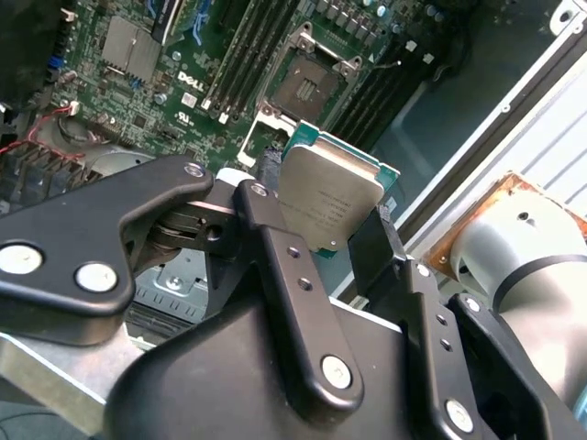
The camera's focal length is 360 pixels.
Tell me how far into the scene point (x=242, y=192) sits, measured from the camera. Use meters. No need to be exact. 0.10m
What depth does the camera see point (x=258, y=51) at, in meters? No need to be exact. 0.33m
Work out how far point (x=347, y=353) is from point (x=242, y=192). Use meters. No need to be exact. 0.06m
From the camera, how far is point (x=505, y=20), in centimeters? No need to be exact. 26cm
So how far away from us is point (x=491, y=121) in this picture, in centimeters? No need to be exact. 22cm
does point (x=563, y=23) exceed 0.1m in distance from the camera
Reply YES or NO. YES
